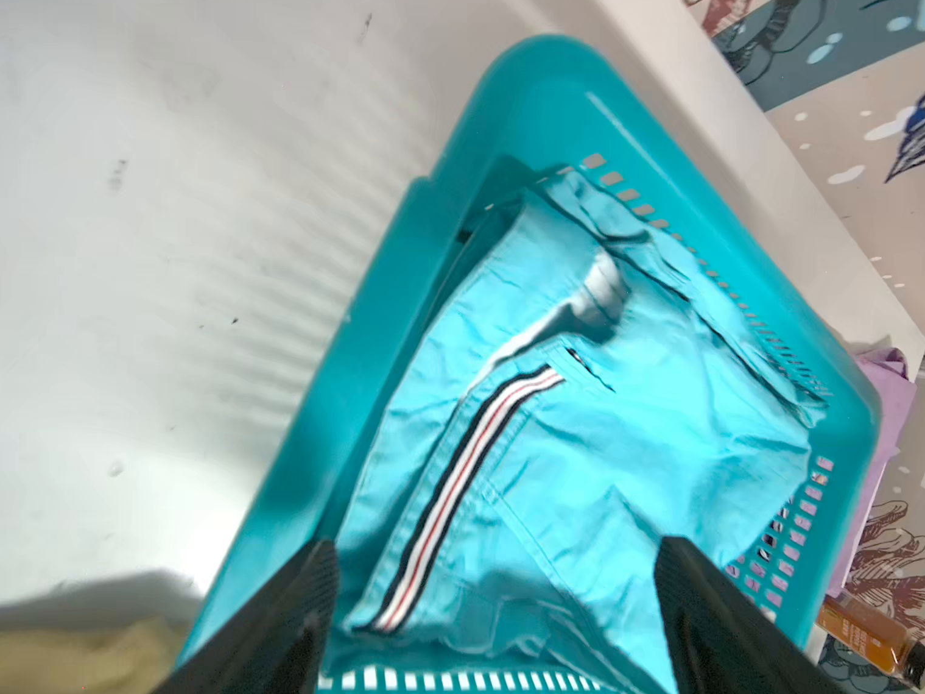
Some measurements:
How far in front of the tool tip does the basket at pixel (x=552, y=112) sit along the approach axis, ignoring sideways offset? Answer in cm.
9.8
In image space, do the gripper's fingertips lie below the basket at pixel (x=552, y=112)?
yes
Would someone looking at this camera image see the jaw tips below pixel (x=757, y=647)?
no
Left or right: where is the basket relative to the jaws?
right
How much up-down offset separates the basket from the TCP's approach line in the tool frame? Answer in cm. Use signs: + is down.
-8.5
